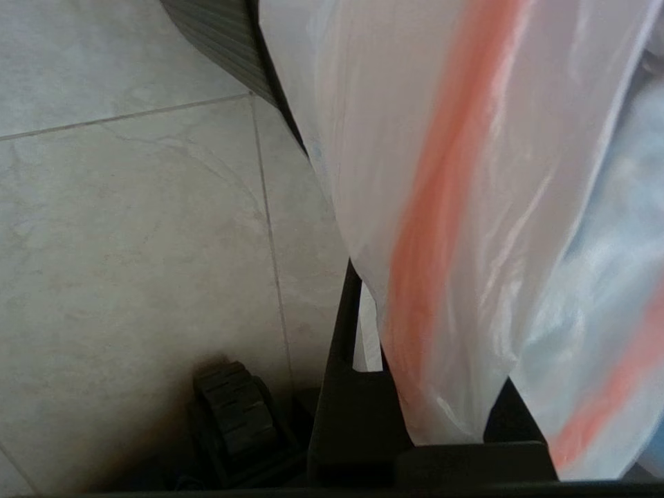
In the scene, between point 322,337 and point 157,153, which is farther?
point 322,337

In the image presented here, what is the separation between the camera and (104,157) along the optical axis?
36.5cm

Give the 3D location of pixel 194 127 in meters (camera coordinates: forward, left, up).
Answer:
(0.388, 0.116, 0.103)

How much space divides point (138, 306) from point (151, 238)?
7.2 centimetres

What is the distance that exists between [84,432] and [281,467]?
21.8 cm

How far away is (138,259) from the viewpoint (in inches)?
16.47

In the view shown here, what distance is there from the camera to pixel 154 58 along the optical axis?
35.1 cm

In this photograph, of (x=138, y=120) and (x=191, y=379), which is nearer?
(x=138, y=120)

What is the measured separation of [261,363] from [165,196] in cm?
24.8

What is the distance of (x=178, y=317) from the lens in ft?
1.533

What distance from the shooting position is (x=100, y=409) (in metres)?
0.470

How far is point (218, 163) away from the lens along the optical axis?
1.351 feet

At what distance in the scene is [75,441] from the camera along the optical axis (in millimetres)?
472

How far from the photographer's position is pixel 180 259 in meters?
0.438

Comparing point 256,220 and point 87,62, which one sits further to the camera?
point 256,220

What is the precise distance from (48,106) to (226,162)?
0.452 feet

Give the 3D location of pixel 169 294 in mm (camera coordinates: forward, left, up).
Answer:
(450, 160, -45)

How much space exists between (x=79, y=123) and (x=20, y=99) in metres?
0.037

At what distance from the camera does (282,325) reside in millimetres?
544

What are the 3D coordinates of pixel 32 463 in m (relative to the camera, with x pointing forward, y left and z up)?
(0.459, 0.298, -0.214)

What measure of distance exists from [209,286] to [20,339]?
16.4cm
